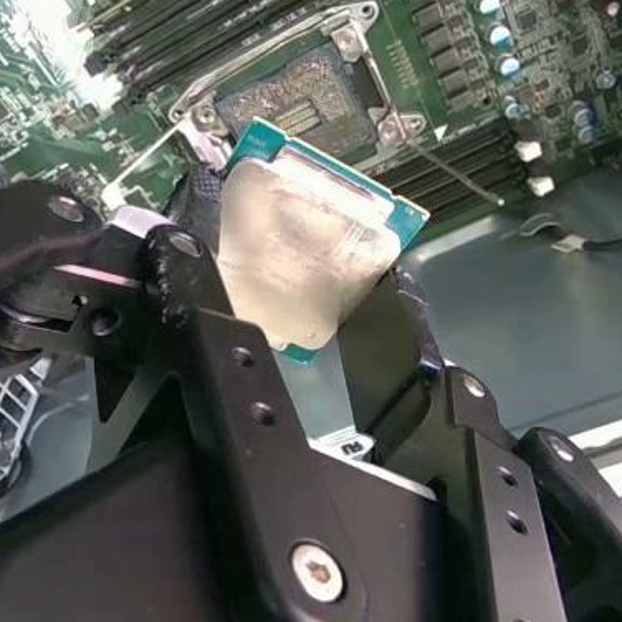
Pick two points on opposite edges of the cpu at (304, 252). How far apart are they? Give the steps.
Actual size ≈ 4.0 cm
Endpoints: (219, 203), (369, 290)
Apparent size = √((369 − 219)² + (290 − 203)²) = 173 px
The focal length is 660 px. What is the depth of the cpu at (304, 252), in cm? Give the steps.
Distance from the camera = focal length × actual size / apparent size = 660 × 4.0 / 173 = 15.3 cm
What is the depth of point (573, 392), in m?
0.233
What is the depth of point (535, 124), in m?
0.300
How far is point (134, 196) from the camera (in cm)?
32.8
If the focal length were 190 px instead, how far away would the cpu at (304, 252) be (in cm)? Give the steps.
Distance from the camera = focal length × actual size / apparent size = 190 × 4.0 / 173 = 4.4 cm
